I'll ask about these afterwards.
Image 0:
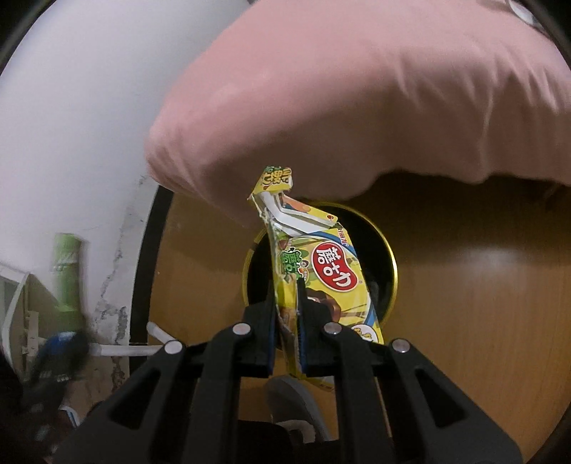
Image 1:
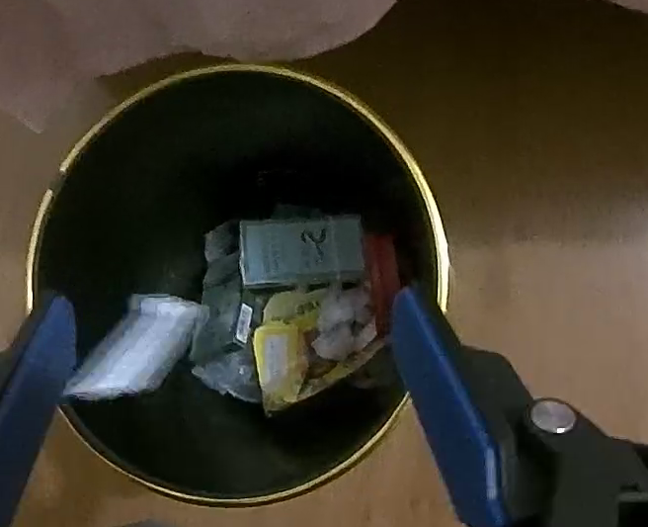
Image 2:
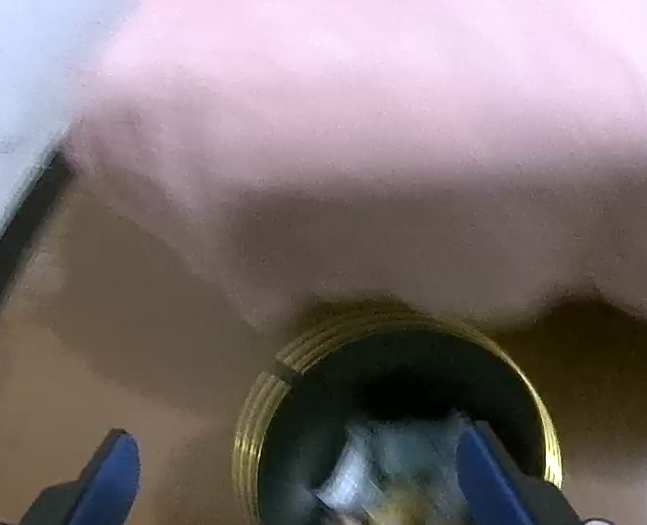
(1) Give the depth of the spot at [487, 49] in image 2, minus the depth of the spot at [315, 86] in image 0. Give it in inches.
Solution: 4.6in
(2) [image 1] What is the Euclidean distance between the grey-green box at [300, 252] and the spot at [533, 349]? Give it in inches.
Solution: 8.9in
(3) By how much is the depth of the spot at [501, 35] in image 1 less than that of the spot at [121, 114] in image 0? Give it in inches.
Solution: 5.5in
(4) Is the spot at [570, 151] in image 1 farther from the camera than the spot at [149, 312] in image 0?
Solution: Nope
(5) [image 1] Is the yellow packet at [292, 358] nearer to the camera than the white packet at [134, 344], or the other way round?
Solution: The white packet
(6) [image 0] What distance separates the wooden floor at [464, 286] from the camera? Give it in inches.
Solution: 15.3in
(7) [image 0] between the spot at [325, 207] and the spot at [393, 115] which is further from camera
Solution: The spot at [325, 207]
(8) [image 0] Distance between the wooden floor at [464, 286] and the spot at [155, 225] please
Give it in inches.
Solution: 48.5in
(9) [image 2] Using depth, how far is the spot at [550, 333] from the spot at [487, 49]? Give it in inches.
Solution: 17.3in
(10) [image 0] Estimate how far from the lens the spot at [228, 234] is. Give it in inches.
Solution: 30.1in
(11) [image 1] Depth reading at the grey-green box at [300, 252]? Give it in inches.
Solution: 19.7in
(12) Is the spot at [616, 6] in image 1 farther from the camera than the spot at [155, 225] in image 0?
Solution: Nope
